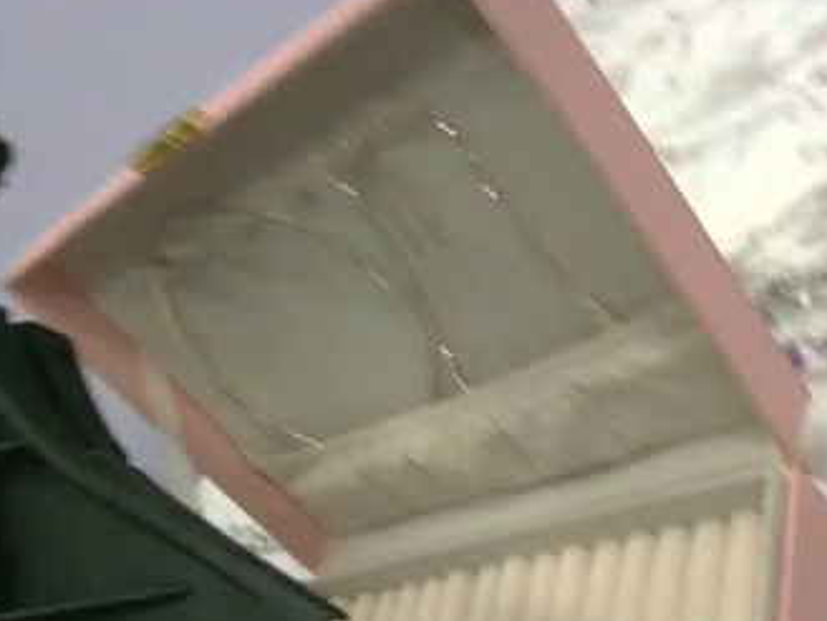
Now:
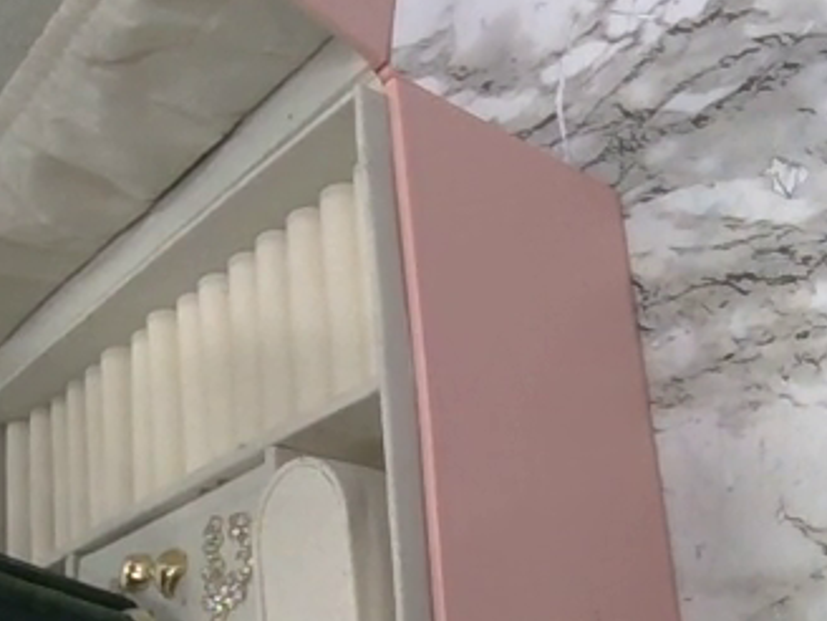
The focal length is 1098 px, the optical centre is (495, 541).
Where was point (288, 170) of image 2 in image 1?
[690, 501]
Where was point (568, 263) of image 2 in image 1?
out of view
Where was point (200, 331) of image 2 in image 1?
[553, 584]
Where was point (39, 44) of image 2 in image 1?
[543, 365]
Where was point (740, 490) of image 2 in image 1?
out of view
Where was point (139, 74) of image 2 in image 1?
[604, 405]
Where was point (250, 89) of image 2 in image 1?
[672, 436]
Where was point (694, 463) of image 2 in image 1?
out of view
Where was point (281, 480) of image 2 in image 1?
out of view
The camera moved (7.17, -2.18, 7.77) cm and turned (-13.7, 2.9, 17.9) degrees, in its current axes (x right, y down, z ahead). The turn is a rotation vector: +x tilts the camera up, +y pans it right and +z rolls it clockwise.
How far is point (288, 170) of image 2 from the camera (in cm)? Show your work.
Match in image 1: (690, 501)
Lens distortion: small
With the camera's turn undone = (690, 501) rotated by (13.7, -2.9, -17.9) degrees = (577, 184)
Shift in x = 577 − 288 = 289 px
Pixels from centre = 577 − 495 = 82 px
Depth = (focal length × move right − pixels from centre × move ahead) / shift = (1098 × 7.17 − 82 × 7.77) / 289 = (7872.66 − 637.14) / 289 = 7235.52 / 289 = 25.0 cm
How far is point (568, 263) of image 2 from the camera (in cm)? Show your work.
Match in image 1: out of view, so can't triangulate
Depth ≈ 26.1 cm
